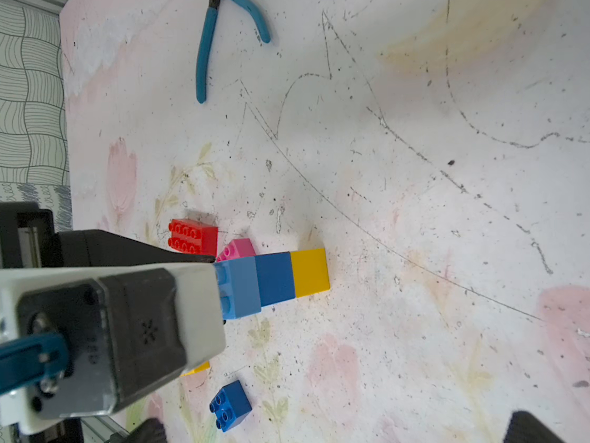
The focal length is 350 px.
the surface at [389, 340] distance from viewpoint	24.1 cm
which nearer the surface at [121, 224] vs the surface at [461, 431]	the surface at [461, 431]
more remote of the surface at [512, 279] and the surface at [54, 335]	the surface at [512, 279]
depth at the surface at [482, 41]	19.5 cm
